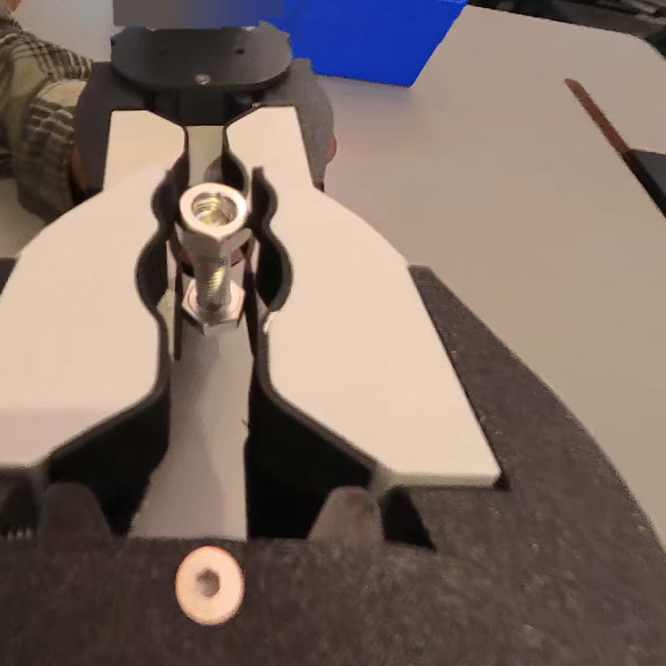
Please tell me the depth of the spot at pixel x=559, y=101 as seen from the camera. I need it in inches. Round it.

I'd say 23 inches.

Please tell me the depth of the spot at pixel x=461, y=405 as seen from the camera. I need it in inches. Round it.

I'd say 3 inches.

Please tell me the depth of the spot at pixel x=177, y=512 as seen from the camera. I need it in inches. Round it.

I'd say 10 inches.

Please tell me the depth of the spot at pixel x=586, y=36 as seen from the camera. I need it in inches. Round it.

I'd say 28 inches.

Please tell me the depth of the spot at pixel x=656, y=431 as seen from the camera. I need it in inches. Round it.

I'd say 15 inches.

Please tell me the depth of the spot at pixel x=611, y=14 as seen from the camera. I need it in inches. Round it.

I'd say 115 inches.

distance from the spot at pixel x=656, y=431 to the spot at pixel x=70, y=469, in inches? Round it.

~15 inches

